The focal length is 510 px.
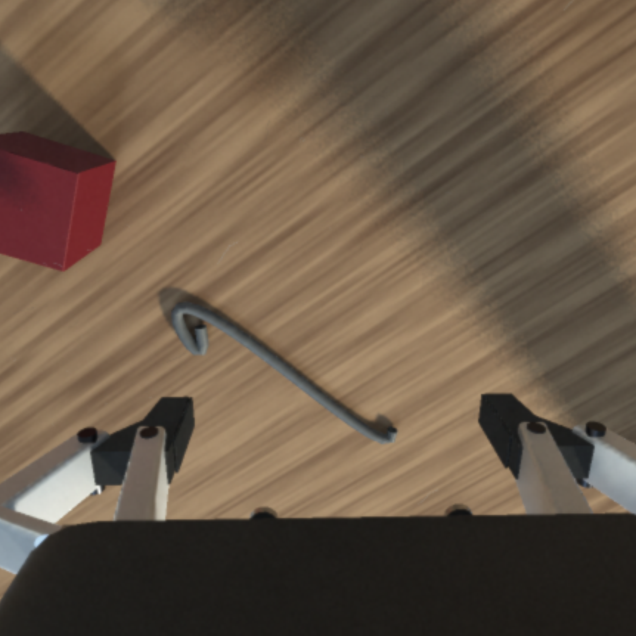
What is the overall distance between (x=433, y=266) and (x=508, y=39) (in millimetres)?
86

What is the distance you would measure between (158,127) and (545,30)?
0.467 feet

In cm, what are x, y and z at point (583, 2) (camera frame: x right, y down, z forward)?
(9.2, -10.9, 17.1)

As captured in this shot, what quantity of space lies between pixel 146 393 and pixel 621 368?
0.699 ft

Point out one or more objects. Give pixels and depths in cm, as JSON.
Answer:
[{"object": "block", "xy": [34, 198], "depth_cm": 16.0}]

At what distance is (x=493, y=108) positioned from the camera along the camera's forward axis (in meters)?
0.18

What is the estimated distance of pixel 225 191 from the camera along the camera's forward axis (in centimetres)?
19.4

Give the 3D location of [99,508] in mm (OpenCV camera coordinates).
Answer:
(-108, 93, 255)

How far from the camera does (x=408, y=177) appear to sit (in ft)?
0.64

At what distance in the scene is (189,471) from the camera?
0.25 meters

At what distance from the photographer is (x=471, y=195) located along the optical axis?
0.20m

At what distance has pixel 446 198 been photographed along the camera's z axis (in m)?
0.20

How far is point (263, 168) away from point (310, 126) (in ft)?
0.08

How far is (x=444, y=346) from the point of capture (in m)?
0.22

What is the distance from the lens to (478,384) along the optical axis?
232 millimetres
